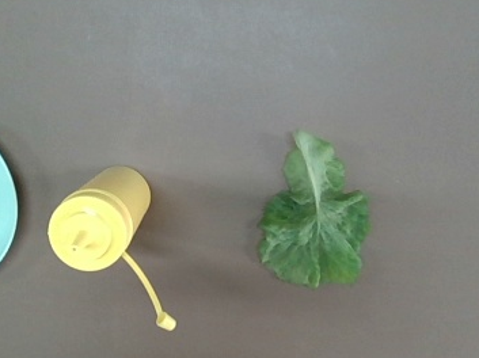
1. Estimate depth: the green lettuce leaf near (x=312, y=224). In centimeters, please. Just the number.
54.9
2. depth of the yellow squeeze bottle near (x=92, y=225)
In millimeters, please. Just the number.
401
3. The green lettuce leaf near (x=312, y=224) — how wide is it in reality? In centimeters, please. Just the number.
10.9
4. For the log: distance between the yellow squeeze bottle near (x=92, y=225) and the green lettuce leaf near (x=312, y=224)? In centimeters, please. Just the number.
24.6
